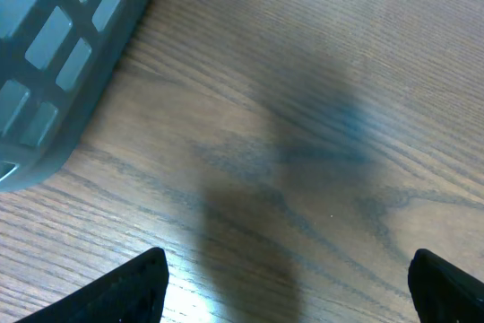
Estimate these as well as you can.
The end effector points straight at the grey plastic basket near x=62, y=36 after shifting ten centimetres left and seven centimetres up.
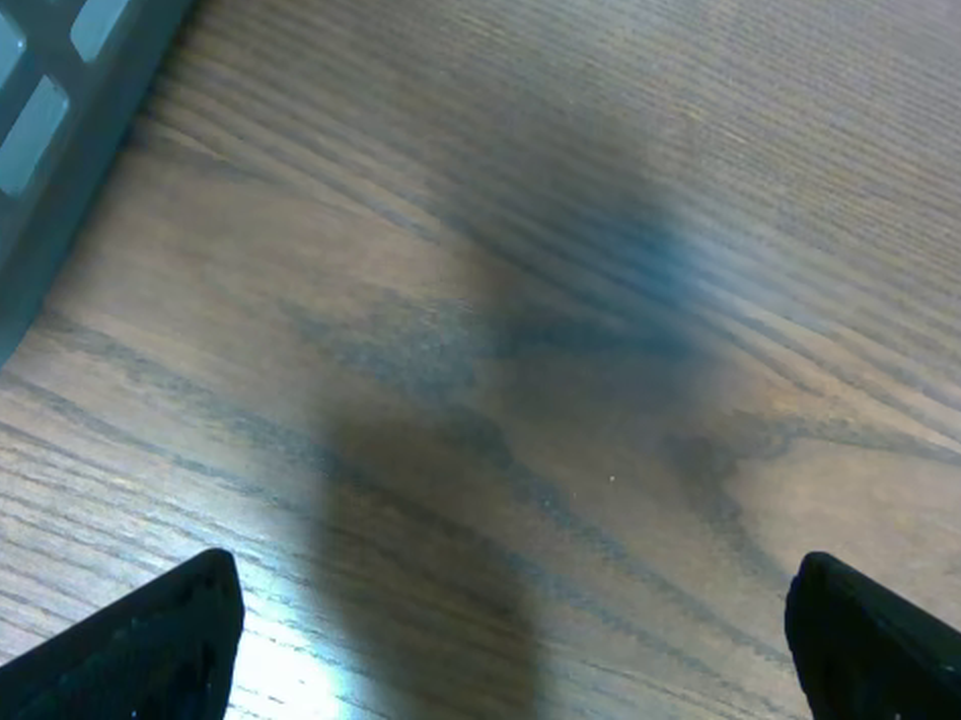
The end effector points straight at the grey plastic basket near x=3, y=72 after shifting ten centimetres left and seven centimetres up.
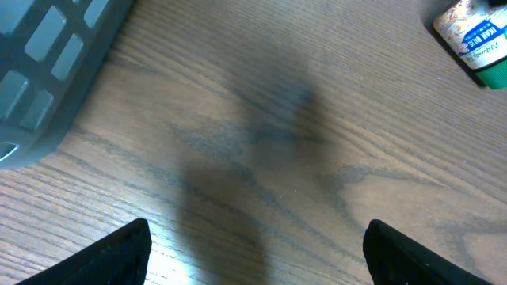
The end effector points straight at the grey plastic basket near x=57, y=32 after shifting ten centimetres left and seven centimetres up.
